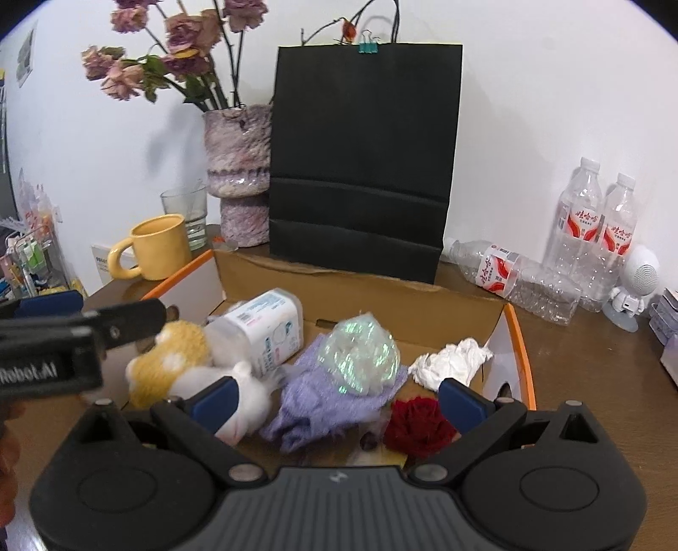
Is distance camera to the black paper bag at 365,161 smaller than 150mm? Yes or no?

No

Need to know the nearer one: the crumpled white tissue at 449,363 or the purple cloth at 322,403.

Looks like the purple cloth.

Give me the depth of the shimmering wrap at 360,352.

It's 23.9cm away.

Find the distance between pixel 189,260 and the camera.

Roughly 46.2cm.

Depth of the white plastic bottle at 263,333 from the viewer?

24.9cm or so.

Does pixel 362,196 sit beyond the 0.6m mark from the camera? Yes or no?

No

